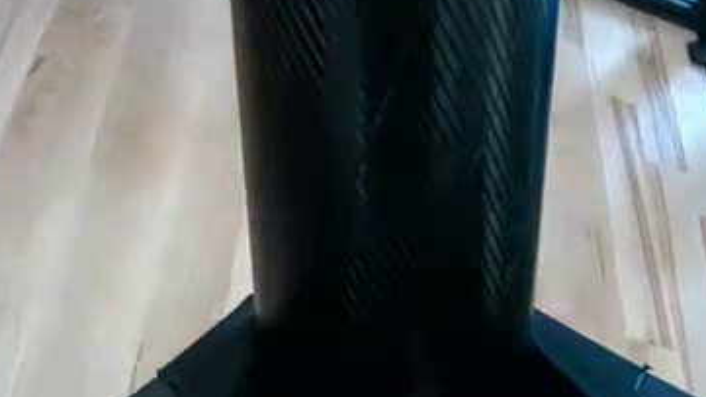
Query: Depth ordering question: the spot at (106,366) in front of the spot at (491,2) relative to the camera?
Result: Nope
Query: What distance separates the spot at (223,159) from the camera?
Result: Around 14.2 inches.
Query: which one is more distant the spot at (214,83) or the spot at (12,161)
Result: That would be the spot at (214,83).
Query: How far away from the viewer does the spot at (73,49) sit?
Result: 13.9 inches.
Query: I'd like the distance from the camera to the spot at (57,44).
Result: Close to 13.8 inches.
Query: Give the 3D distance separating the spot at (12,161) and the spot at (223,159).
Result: Straight line: 4.3 inches.
